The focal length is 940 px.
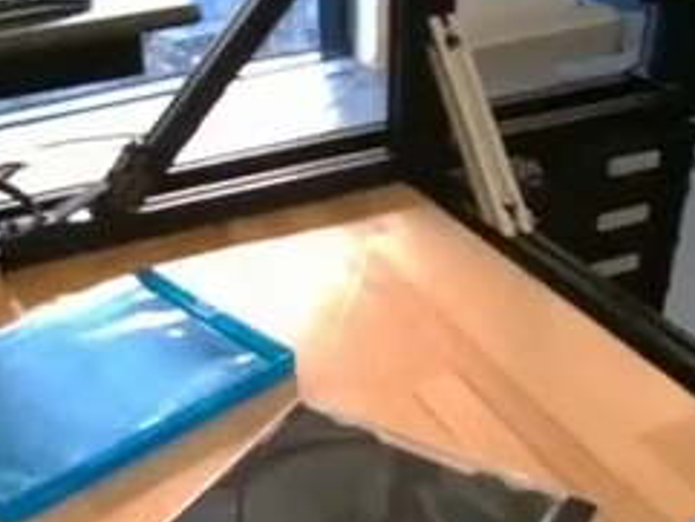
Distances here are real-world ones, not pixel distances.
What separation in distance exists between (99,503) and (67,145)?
47.0 centimetres

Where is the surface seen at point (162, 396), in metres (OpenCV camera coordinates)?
(-0.090, 0.066, 0.446)

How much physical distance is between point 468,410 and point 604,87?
0.406 metres

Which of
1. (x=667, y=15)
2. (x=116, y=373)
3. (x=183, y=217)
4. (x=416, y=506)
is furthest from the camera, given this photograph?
(x=667, y=15)

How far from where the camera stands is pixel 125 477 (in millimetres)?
407

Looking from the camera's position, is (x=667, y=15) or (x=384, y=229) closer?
(x=384, y=229)

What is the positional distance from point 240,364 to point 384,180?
0.822 ft

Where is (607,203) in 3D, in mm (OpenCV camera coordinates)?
(194, -41, 760)

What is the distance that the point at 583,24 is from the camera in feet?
11.148

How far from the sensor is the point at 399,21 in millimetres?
639

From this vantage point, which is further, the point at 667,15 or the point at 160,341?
the point at 667,15

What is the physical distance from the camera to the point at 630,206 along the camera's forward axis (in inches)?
30.30

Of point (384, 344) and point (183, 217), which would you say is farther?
point (183, 217)

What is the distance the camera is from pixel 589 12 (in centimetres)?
339.0

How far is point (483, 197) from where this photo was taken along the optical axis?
0.628m

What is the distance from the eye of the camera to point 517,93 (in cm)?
77.3

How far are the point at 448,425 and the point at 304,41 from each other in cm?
313.1

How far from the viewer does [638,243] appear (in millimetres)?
788

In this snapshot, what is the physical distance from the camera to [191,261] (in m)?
0.590

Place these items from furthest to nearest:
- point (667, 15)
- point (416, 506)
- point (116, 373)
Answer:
point (667, 15) > point (116, 373) > point (416, 506)

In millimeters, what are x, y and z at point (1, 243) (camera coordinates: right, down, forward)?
(-219, -12, 571)

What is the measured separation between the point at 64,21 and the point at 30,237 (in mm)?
313

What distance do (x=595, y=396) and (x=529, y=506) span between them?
0.093 metres
